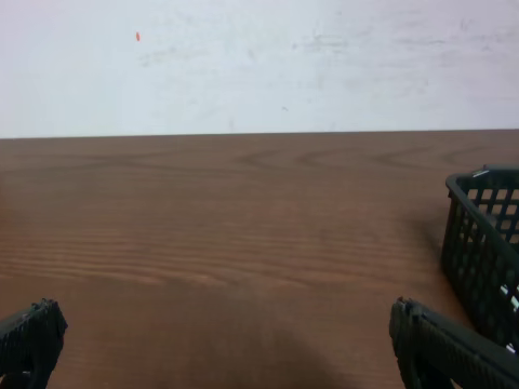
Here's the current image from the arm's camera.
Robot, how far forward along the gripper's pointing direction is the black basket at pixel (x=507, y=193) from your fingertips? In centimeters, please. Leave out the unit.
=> 20.4
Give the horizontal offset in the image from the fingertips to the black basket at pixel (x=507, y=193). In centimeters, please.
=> right: 24.9
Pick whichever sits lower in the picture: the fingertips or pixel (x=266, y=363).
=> pixel (x=266, y=363)
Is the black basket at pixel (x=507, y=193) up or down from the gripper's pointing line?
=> down
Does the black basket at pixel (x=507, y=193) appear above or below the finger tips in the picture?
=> above
